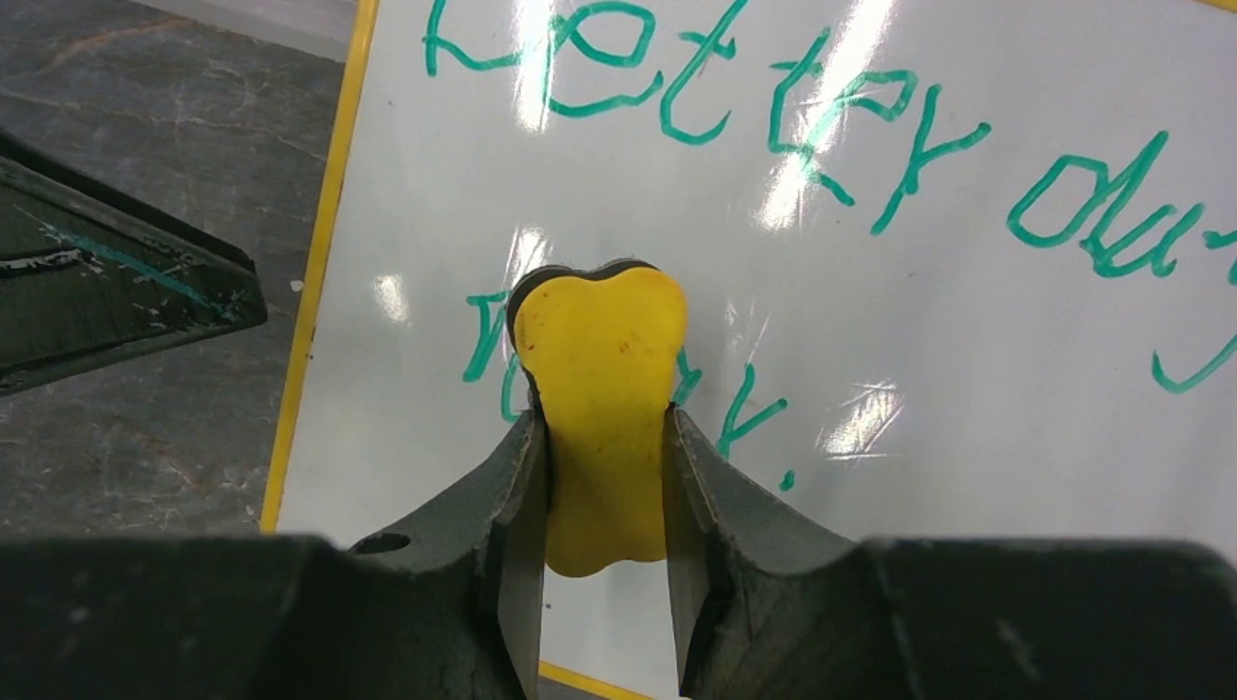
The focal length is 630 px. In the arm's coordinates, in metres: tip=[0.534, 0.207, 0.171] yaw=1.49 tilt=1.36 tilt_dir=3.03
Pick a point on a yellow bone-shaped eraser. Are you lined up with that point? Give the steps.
Yellow bone-shaped eraser: at (598, 328)
Spot straight below the gripper: (608, 423)
Error right in the image ≈ -0.005 m
Error up in the image ≈ 0.011 m
Image right, in the arm's axes = (cos(yaw), sin(yaw)) = (cos(1.49), sin(1.49)) = (0.081, 0.997)
Image up, in the arm's axes = (-sin(yaw), cos(yaw)) = (-0.997, 0.081)
Move = error right × image right + error up × image up = -0.005 × (0.081, 0.997) + 0.011 × (-0.997, 0.081) = (-0.011, -0.004) m
Goal = tip + move = (0.534, 0.207) + (-0.011, -0.004) = (0.523, 0.203) m
Length of the move = √((-0.011)² + (-0.004)²) = 0.012 m
Lined up (within 0.02 m)? 0.012 < 0.02, so yes
